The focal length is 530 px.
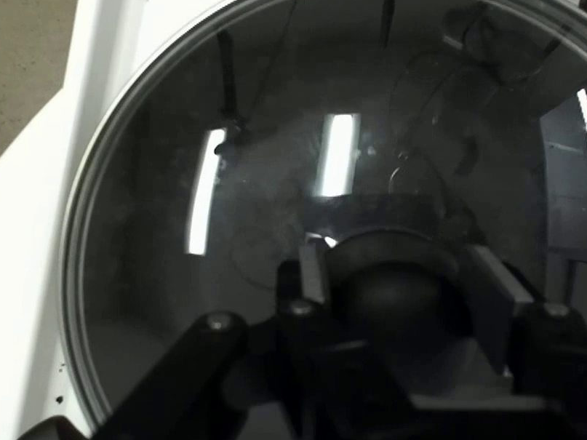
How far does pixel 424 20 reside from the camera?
0.730 ft

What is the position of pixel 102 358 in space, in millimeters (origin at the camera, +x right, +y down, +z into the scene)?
(-81, 59, 225)

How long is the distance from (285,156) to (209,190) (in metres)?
0.037

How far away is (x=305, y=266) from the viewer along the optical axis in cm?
15.1

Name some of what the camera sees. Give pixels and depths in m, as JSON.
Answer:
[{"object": "knob", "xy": [398, 300], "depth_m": 0.168}]

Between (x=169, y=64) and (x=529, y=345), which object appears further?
(x=169, y=64)

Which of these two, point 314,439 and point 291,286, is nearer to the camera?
point 314,439

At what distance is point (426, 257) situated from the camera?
177 millimetres

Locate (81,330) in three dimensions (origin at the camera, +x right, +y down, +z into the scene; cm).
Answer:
(-8.9, 4.6, 22.4)

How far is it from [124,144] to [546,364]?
7.24 inches

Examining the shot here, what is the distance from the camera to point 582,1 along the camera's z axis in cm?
22.1

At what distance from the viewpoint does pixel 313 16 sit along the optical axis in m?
0.223

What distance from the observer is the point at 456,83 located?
0.229 metres

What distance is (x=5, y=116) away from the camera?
110.0cm

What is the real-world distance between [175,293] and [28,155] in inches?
7.00

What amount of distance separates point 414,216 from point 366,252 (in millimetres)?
53

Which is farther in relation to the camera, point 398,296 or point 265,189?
point 265,189

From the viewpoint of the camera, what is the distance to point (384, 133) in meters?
0.230
